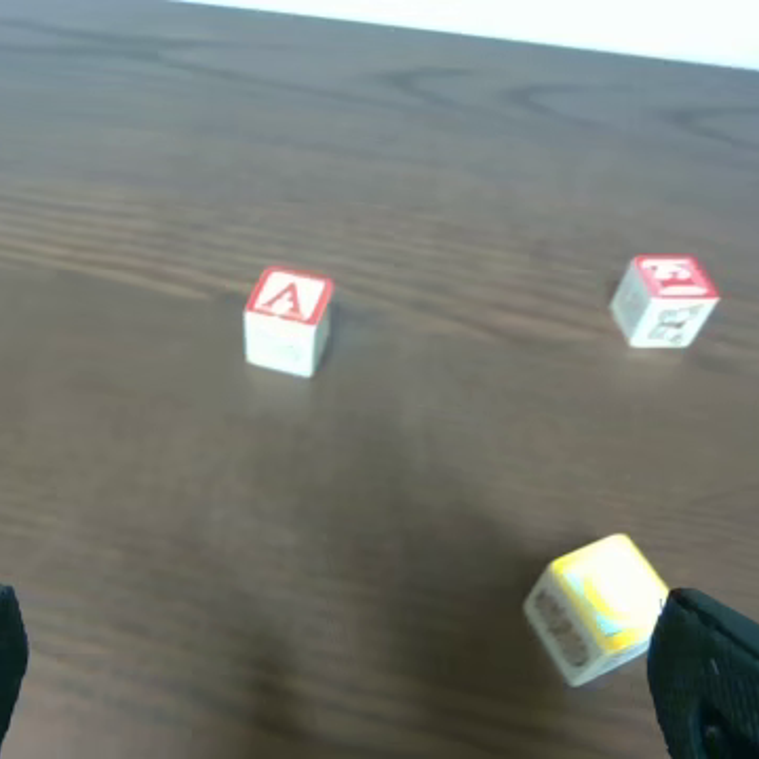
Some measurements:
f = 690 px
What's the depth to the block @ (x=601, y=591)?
Around 20.2 centimeters.
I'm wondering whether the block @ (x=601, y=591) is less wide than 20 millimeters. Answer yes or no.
no
